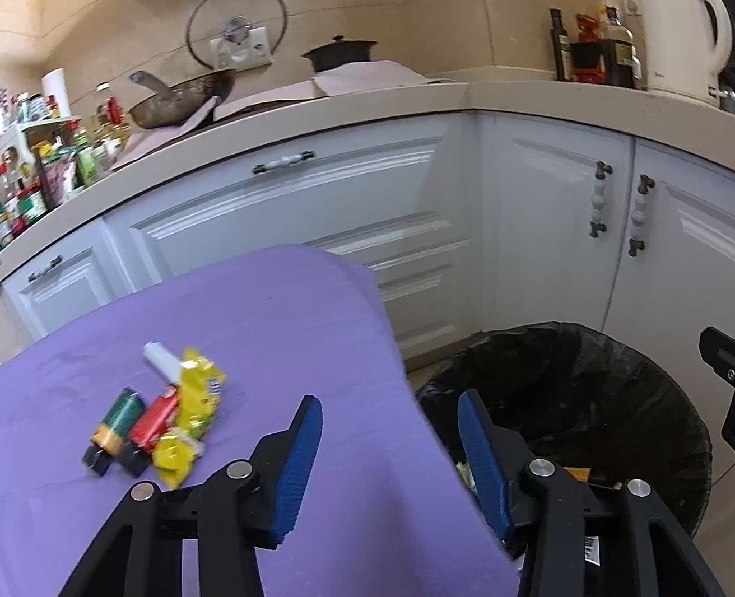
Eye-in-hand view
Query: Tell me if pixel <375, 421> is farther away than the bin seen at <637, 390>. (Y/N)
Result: N
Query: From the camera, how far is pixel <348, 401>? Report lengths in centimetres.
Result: 19.5 centimetres
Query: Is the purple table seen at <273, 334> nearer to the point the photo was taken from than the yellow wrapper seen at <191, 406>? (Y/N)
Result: N
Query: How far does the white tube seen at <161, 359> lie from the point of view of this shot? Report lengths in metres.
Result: 0.248 metres
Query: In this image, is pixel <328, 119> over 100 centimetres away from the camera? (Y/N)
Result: N
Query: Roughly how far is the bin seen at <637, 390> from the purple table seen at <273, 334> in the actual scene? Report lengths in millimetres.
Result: 336 millimetres
